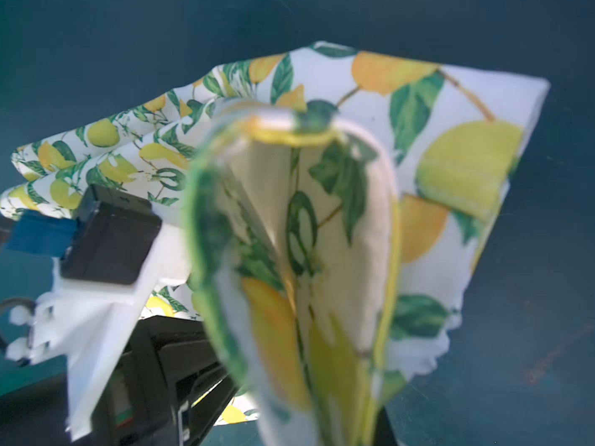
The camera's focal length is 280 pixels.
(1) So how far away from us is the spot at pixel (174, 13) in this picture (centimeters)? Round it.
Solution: about 18 cm
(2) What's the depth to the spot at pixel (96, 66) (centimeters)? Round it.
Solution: about 22 cm
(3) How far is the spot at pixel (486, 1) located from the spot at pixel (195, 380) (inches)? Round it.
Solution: about 9 in
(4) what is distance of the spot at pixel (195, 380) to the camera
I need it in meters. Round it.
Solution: about 0.16 m
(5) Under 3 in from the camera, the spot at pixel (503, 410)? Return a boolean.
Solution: false
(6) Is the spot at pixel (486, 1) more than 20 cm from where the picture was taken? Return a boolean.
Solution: false
